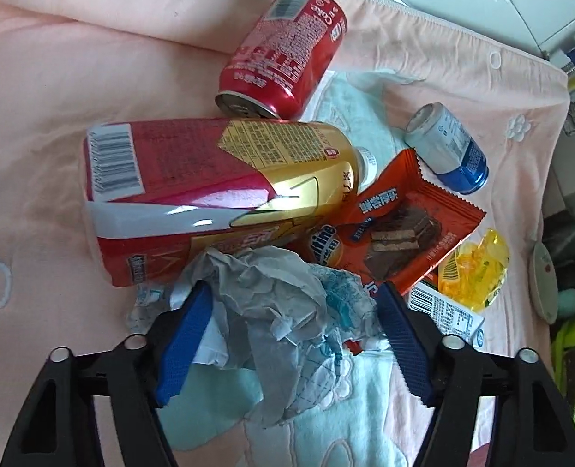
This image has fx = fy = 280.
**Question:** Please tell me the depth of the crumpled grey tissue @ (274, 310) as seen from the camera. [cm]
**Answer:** 9.9 centimeters

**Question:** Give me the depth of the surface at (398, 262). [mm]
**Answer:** 140 millimeters

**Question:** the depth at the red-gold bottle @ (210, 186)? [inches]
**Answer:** 4.1 inches

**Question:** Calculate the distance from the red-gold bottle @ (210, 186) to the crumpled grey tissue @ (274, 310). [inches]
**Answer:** 2.0 inches

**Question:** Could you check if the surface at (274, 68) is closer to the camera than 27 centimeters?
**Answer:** Yes

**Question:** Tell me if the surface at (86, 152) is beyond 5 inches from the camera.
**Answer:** No

